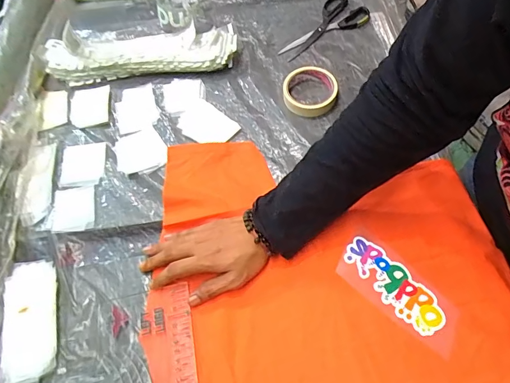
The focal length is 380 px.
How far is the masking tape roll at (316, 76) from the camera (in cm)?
64.7
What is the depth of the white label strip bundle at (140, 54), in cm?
69.5
